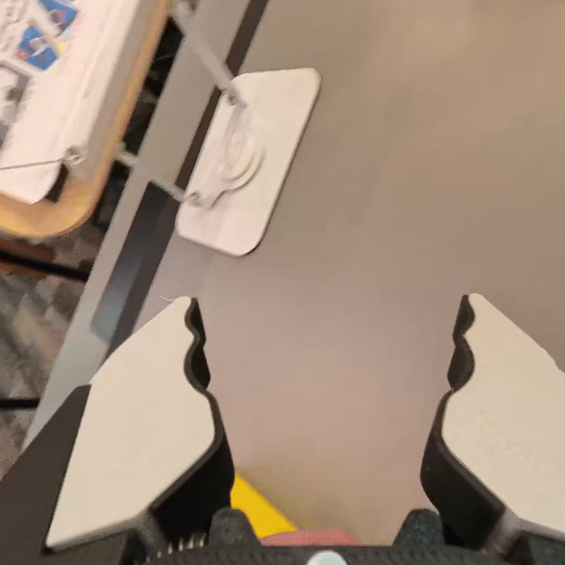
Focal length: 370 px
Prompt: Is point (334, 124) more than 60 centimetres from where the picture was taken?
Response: No.

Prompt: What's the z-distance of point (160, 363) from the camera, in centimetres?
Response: 9.4 centimetres.

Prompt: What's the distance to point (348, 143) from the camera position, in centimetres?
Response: 38.2 centimetres.

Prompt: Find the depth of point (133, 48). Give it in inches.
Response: 12.9 inches.

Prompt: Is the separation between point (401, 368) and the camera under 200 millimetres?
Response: No.

